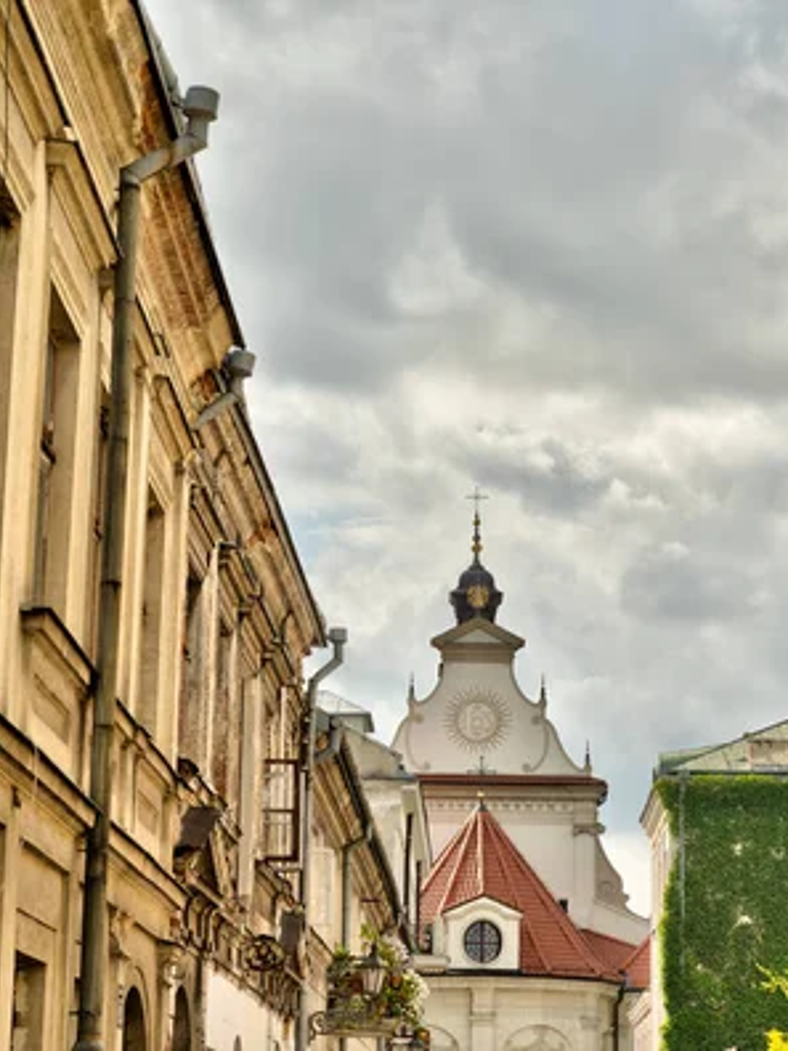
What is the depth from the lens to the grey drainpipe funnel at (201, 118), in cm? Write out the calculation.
Opposite edges: (202, 85), (193, 152)
True size across the line of sight ~ 41.1 cm
Size in the image = sqrt((202 - 193)**2 + (152 - 85)**2) = 68 px
Focal length ~ 2440 px
Distance = focal length * true size / size in the image = 2440 * 41.1 / 68 = 1474.8 cm
